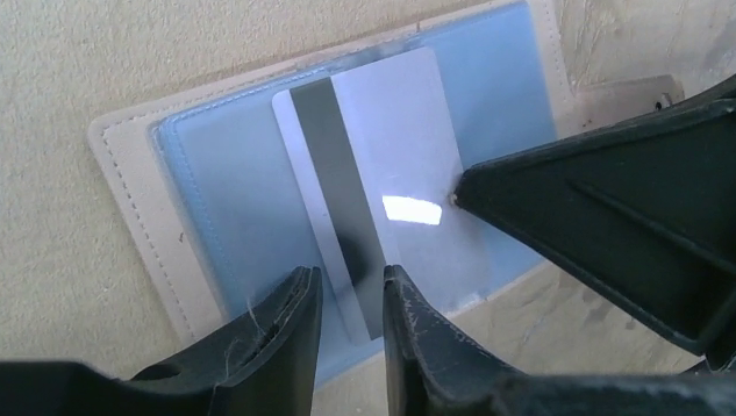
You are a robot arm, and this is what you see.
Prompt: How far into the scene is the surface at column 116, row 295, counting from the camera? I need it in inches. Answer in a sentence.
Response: The z-distance from the camera to the surface at column 116, row 295 is 5.5 inches.

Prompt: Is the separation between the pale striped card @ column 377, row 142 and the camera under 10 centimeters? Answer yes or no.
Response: no

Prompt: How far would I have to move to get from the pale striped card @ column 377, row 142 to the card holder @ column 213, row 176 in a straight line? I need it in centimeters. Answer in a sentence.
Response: The pale striped card @ column 377, row 142 and the card holder @ column 213, row 176 are 5.3 centimeters apart.

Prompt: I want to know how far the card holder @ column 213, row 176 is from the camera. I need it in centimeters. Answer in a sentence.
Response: The estimated depth of the card holder @ column 213, row 176 from the camera is 14.5 centimeters.

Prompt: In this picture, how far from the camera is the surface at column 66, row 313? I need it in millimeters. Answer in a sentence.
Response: The surface at column 66, row 313 sits 135 millimeters from the camera.

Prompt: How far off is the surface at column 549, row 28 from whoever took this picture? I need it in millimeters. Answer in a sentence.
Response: The distance between the lens and the surface at column 549, row 28 is 187 millimeters.

